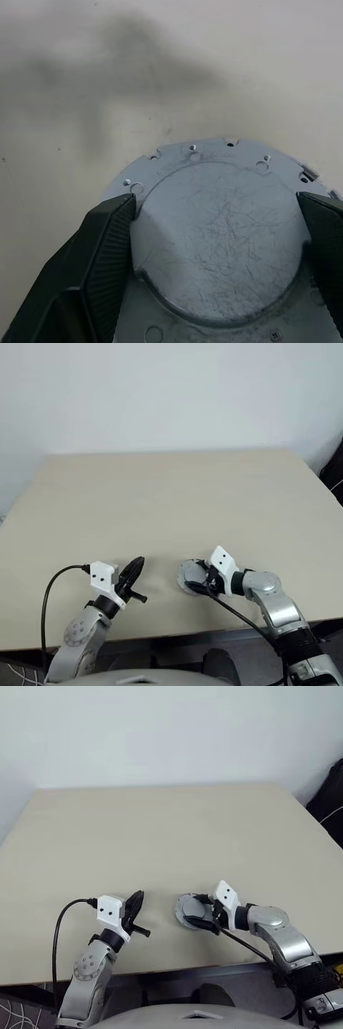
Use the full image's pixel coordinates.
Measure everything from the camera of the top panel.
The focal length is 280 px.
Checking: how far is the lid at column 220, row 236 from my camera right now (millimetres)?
That's 88 millimetres.
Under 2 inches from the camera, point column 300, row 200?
no
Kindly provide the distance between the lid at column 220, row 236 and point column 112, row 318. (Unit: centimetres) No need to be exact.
It's about 4 centimetres.
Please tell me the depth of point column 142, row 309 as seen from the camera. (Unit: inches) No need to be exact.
It's 3 inches away.
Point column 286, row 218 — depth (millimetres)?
Its depth is about 91 millimetres.
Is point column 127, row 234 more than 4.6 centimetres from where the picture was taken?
yes
